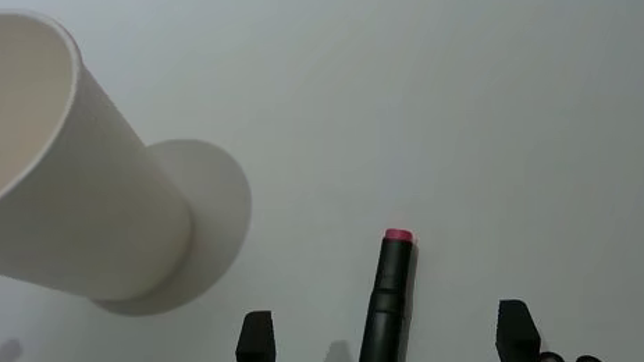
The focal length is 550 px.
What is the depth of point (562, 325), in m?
0.232
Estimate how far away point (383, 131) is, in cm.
29.0
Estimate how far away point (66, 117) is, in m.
0.166
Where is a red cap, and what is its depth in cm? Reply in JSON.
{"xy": [395, 234], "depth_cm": 24.5}
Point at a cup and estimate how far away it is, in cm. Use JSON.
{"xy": [52, 197], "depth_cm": 16.9}
